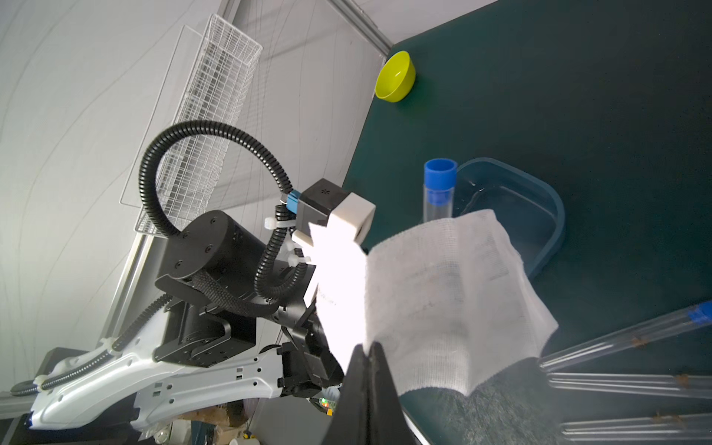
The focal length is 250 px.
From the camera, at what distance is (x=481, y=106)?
1.501ft

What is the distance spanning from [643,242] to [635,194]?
51 mm

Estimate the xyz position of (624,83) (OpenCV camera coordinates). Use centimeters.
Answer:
(32.5, -15.5, 30.9)

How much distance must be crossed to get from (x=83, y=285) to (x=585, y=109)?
908mm

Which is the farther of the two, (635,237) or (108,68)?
(108,68)

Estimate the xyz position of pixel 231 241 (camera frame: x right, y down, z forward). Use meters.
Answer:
(-0.100, 0.017, 0.190)

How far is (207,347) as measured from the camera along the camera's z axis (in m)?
0.229

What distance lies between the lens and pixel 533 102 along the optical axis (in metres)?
0.389

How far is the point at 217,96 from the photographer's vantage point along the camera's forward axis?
0.540 metres

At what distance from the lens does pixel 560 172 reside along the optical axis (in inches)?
13.16

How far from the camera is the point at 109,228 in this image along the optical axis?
0.499 m

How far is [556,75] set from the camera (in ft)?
1.223

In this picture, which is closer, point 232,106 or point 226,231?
point 226,231

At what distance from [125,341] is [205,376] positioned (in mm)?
151

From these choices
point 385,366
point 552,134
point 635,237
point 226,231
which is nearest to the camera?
point 385,366

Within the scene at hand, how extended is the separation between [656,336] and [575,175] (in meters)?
0.178

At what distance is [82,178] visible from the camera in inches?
18.35
